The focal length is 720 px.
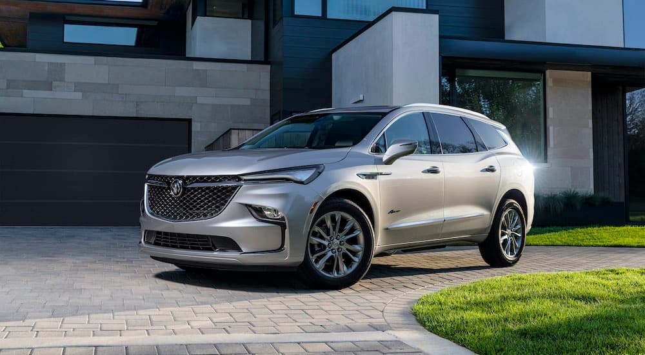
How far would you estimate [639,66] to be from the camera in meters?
15.7

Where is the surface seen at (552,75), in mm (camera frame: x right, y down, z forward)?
(5335, -2357, 16766)

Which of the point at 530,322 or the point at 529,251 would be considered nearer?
the point at 530,322

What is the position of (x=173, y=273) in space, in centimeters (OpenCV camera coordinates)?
(-164, 106, 796)

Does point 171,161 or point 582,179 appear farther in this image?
point 582,179

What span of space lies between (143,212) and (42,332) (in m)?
2.82

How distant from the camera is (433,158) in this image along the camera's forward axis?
7.89 m

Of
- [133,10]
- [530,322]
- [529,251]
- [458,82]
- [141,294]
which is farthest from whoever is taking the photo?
[133,10]

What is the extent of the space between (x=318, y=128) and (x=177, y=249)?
219cm

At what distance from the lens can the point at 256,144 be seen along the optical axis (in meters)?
8.34

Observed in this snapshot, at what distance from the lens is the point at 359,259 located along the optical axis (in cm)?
695

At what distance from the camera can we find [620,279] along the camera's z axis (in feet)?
23.8

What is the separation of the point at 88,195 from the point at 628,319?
15.0 meters

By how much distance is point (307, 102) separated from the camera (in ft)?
56.4

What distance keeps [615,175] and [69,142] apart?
538 inches

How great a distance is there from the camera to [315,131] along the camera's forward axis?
26.4 ft

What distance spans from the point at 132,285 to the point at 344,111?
2.93m

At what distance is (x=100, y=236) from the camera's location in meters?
14.0

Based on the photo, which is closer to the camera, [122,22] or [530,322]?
[530,322]

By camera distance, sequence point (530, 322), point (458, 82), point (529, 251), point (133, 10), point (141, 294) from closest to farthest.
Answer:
1. point (530, 322)
2. point (141, 294)
3. point (529, 251)
4. point (458, 82)
5. point (133, 10)

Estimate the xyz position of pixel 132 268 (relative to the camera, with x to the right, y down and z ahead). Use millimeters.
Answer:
(-2222, 1068, 8453)

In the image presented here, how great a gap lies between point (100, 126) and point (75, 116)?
623 mm

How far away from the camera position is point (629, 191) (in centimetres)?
1809
